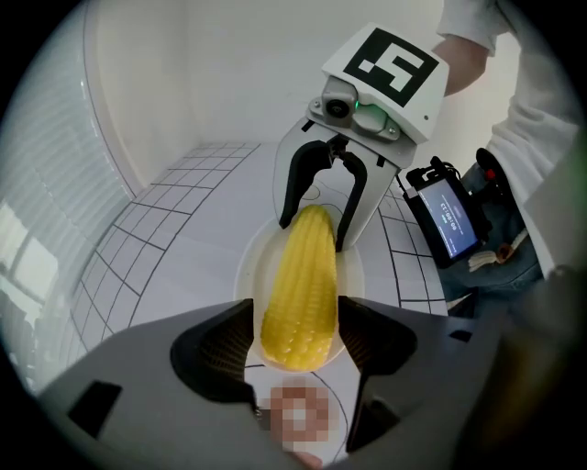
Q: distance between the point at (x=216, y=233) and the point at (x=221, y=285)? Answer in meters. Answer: Roughly 0.071 m in a straight line.
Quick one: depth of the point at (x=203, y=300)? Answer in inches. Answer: Maybe 4.5 in.
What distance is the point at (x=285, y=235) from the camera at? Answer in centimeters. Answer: Somewhere near 16.0 cm.
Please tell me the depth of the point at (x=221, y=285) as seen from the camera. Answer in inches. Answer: It's about 5.0 in away.
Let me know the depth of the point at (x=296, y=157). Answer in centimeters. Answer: Around 11.7 cm.
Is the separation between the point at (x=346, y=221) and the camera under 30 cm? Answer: yep
